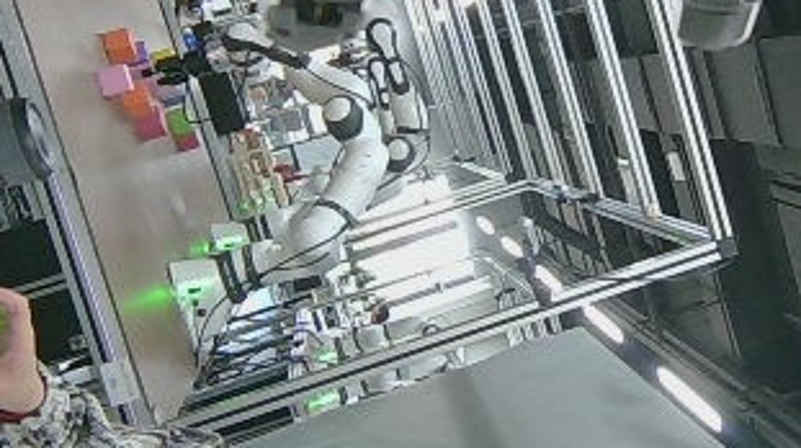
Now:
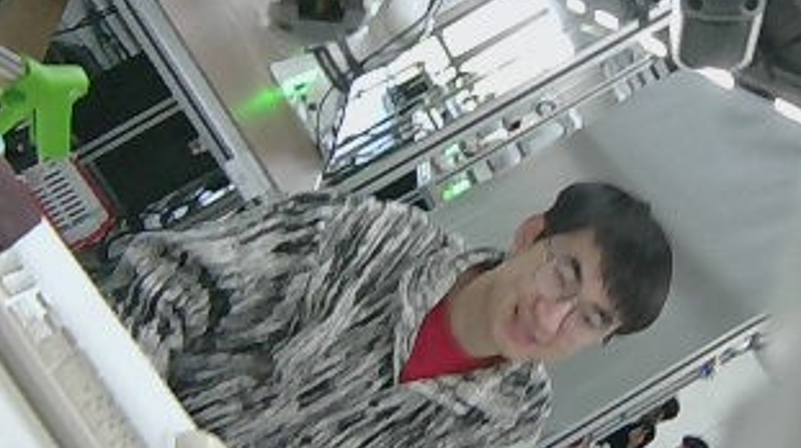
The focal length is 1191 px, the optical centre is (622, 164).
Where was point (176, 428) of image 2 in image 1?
out of view
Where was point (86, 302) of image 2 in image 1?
out of view
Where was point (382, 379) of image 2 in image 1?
out of view
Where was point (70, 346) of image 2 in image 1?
out of view
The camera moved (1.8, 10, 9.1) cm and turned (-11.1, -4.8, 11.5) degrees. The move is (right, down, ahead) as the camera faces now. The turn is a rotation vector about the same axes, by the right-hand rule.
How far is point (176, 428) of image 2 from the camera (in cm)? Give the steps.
Same point in image 1: out of view, so can't triangulate
Depth by eye ≈ 119.5 cm
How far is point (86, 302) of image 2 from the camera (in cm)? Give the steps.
Same point in image 1: out of view, so can't triangulate
Depth by eye ≈ 113.3 cm
